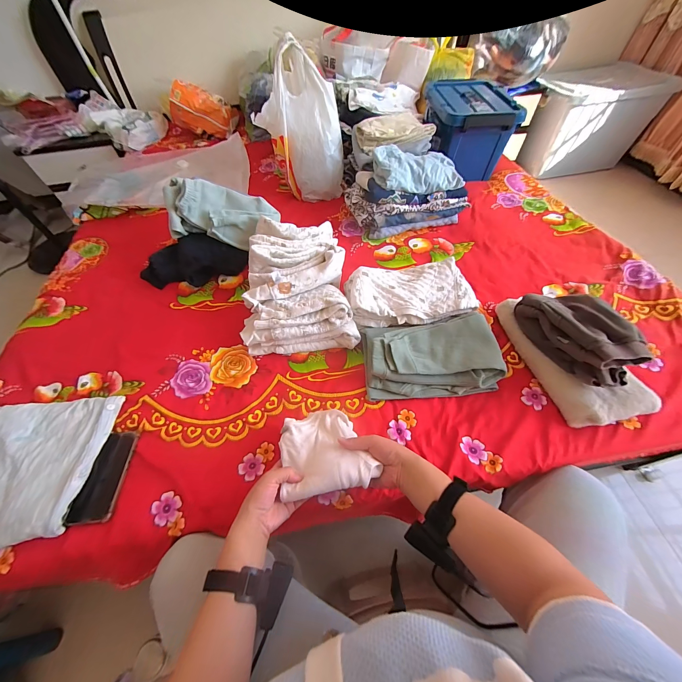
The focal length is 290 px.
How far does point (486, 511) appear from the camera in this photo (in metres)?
0.359

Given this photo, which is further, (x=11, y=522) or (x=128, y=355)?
(x=128, y=355)

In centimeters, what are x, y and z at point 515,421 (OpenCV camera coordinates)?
(34.6, 16.0, 57.0)

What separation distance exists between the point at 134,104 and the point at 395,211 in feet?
5.409

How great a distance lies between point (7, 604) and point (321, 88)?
1615mm

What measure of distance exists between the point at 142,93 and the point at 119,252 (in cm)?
119.7

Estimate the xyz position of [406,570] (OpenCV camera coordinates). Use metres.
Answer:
(0.159, 0.550, 0.688)

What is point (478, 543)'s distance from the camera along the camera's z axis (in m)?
0.344

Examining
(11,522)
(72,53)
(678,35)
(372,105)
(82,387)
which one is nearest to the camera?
(11,522)

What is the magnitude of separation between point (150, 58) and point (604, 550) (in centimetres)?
246.5

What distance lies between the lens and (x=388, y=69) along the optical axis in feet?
4.449

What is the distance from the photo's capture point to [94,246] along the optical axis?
97.8 centimetres

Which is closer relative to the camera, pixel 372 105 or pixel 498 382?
pixel 498 382

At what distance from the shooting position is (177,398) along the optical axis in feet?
2.107

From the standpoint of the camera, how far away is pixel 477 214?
3.237ft

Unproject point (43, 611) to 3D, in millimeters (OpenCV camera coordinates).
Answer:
(-750, 683, 723)

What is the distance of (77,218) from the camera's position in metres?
1.015

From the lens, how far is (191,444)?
581 millimetres

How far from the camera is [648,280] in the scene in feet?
2.512

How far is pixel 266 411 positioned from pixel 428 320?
1.396ft

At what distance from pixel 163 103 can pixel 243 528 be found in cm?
191.3

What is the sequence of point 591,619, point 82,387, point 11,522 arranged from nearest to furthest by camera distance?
point 591,619 → point 11,522 → point 82,387

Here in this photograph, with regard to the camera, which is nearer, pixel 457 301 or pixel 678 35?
pixel 457 301
